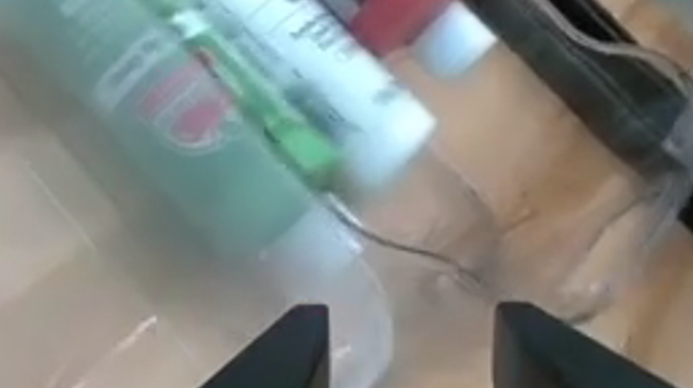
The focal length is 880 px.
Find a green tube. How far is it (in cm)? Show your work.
Pixel: (79, 12)
Edges: (96, 109), (175, 33)
Size in pixels = √((175 − 96)² + (109 − 33)²) = 110 px
Real size ≈ 3.6 cm
Depth = focal length × real size ÷ size in pixels = 880 × 3.6 ÷ 110 = 28.8 cm
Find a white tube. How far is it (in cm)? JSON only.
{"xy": [338, 82], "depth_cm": 31.1}
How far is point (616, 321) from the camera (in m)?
0.391
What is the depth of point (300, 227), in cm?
28.2
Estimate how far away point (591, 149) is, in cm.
45.6
